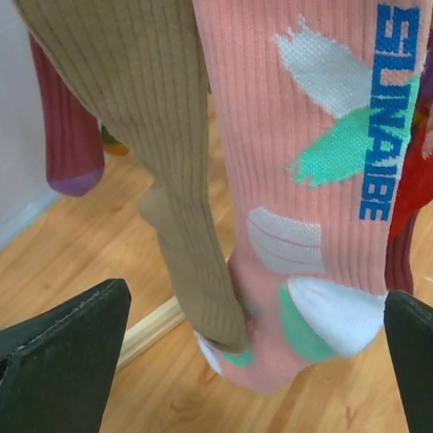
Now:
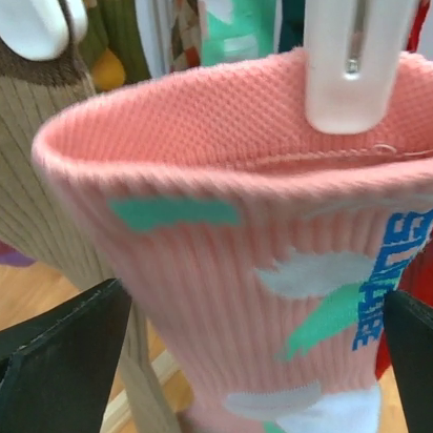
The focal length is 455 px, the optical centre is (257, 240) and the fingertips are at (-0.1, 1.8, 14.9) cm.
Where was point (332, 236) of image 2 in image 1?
[332, 13]
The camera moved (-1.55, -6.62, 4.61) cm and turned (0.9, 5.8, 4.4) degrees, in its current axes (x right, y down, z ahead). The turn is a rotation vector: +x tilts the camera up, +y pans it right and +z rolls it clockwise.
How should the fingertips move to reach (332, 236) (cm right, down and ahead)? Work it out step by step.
Match in image 1: (332, 13)
Lens distortion: small
Corrected for the turn = (332, 13) rotated by (-0.9, -5.8, -4.4) degrees = (268, 21)
Disparity in y = 21 - 236 = -215 px
Pixels from centre = 21 - 240 = -219 px
Depth = (focal length · move down - pixels from centre · move ahead) / disparity = (455 · (-6.62) - (-219) · 4.61) / (-215) = (-3012.1 - (-1009.59)) / (-215) = -2002.51 / (-215) = 9.3 cm
Right of the camera = (x - centre x) · depth / focal length = (332 - 257) · 9.3 / 455 = 1.5 cm
Down from the camera = (y - centre y) · depth / focal length = (236 - 240) · 9.3 / 455 = -0.1 cm
Offset = (right, down, depth) - fingertips = (1.5, -0.1, 9.3) - (-0.1, 1.8, 14.9) = (1.6, -1.9, -5.6) cm
Between the fingers? no
